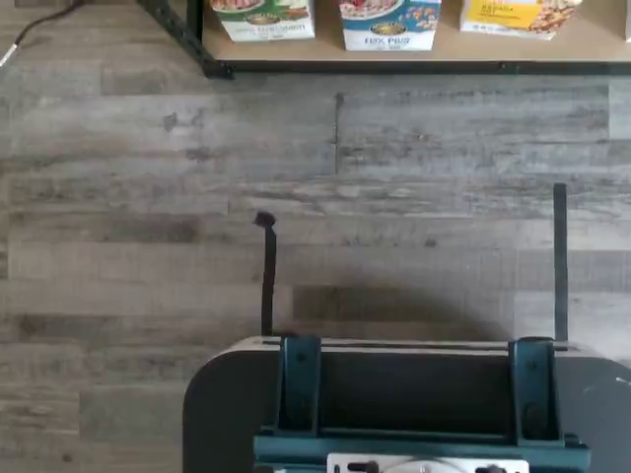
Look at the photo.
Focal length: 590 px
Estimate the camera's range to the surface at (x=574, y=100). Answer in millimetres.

Somewhere near 932 millimetres.

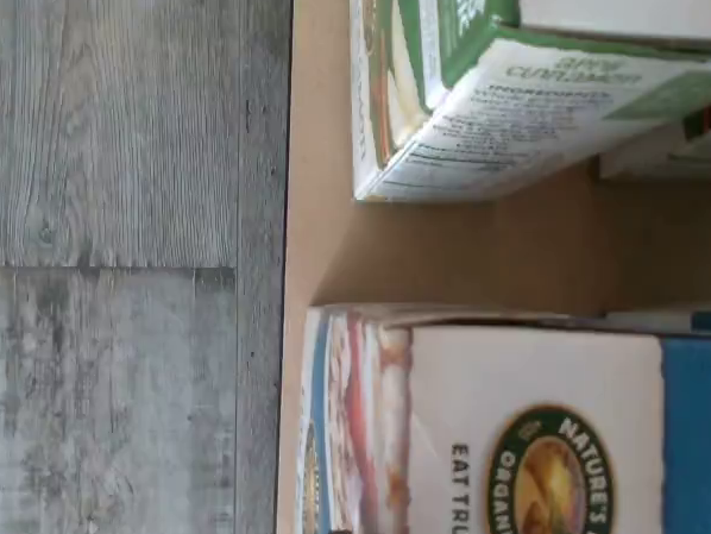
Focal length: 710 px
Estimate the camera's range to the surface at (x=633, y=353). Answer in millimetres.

Somewhere near 118 millimetres.

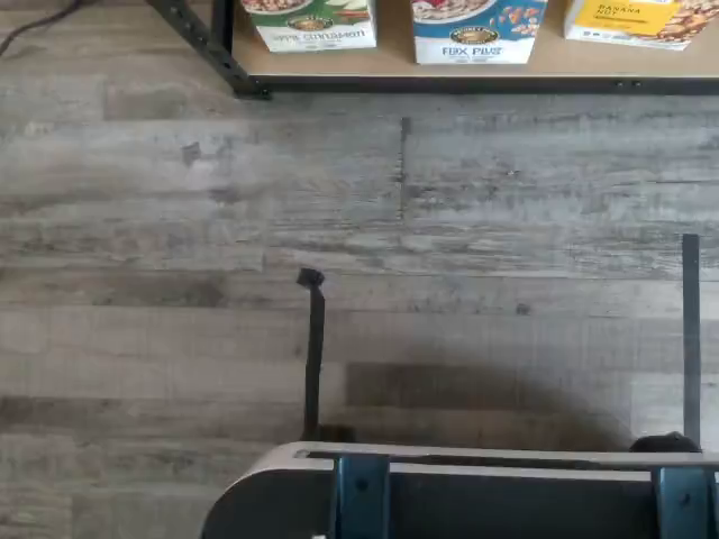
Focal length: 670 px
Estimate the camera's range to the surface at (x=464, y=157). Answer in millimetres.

Somewhere near 855 millimetres.

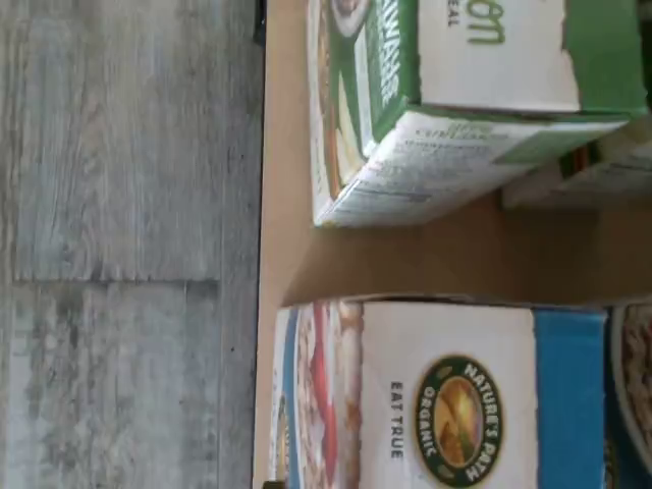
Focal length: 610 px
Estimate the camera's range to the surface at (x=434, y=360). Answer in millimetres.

Somewhere near 143 millimetres.

